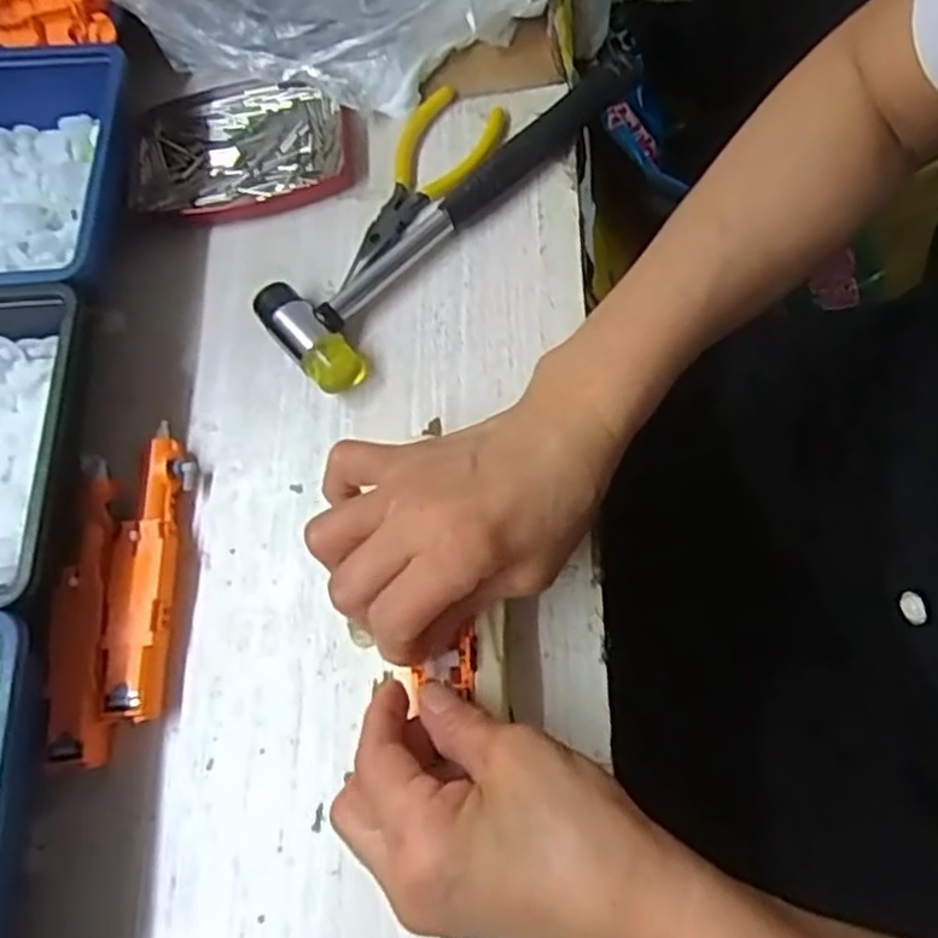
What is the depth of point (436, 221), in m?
0.40
